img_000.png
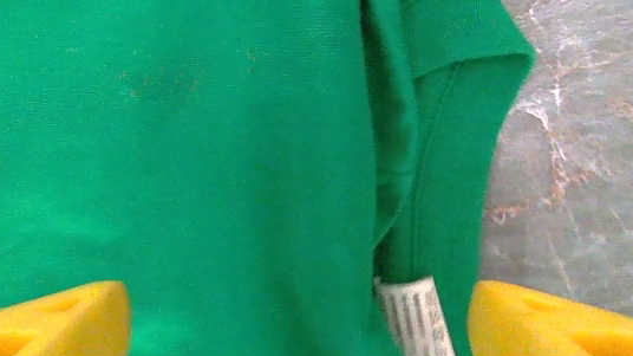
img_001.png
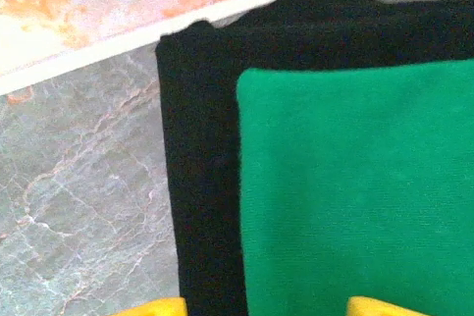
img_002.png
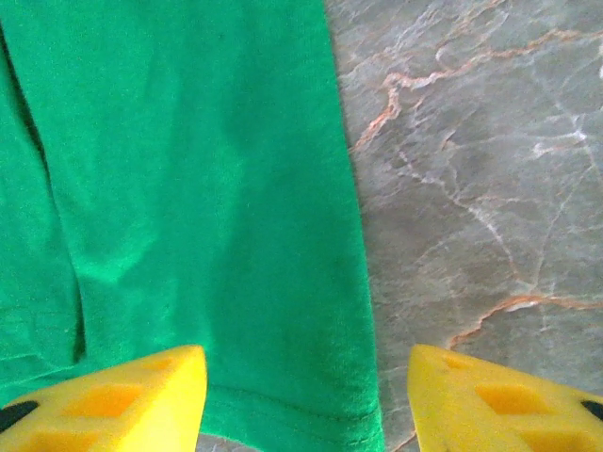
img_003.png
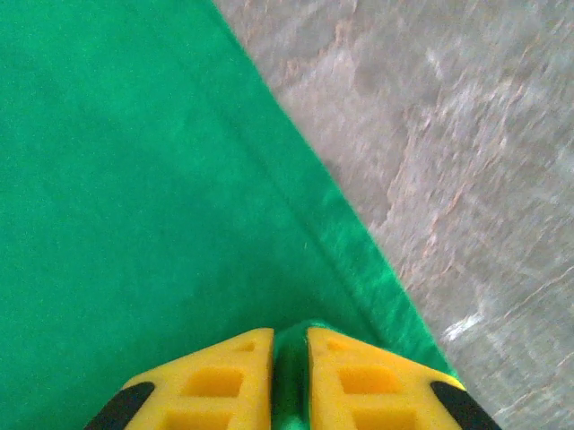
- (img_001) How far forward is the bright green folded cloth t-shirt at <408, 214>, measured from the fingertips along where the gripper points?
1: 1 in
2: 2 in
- 1
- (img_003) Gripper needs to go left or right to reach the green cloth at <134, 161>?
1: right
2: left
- 2
